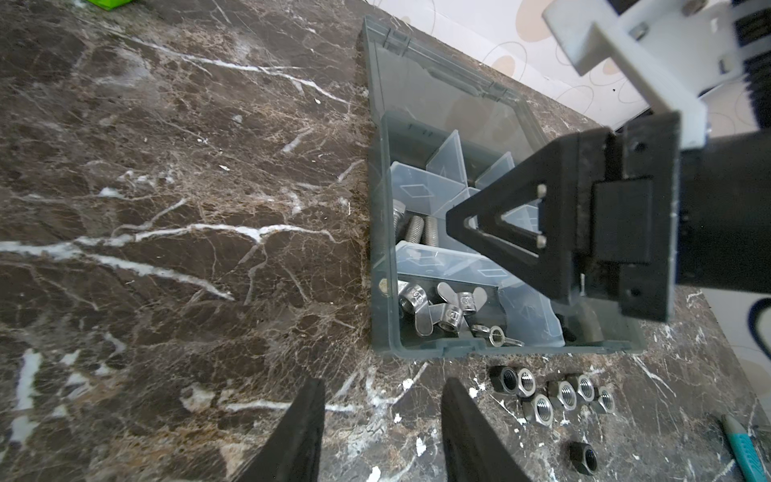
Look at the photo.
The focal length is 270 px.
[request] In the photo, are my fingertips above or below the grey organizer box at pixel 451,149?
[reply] Below
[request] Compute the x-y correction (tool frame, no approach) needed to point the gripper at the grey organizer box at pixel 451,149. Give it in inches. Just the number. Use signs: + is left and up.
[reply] -2.8, 1.7
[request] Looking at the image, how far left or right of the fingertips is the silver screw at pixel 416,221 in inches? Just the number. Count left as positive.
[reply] -1.3
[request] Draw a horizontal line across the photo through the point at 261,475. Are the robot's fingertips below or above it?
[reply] Above
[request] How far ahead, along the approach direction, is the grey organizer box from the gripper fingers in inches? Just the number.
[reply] 8.4
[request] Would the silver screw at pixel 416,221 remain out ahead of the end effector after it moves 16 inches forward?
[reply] No
